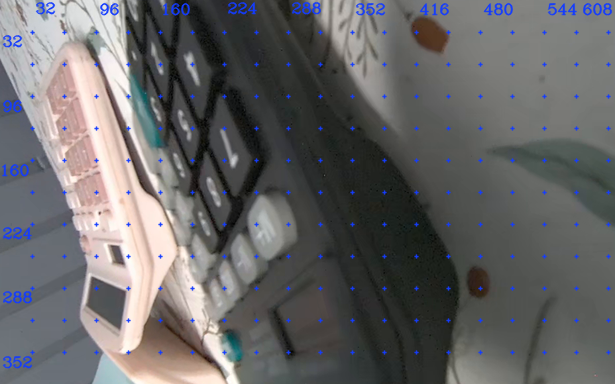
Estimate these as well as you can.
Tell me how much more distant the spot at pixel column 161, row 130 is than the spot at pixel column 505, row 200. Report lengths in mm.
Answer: 53
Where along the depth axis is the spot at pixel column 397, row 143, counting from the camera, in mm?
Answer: 98
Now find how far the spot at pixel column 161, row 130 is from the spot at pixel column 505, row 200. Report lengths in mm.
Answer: 97
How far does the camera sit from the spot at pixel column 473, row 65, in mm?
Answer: 77
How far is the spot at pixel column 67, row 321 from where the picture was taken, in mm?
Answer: 491
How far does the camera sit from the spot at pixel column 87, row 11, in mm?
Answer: 225
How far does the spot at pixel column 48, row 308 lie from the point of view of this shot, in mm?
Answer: 481
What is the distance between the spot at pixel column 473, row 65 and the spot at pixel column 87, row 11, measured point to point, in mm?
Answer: 206
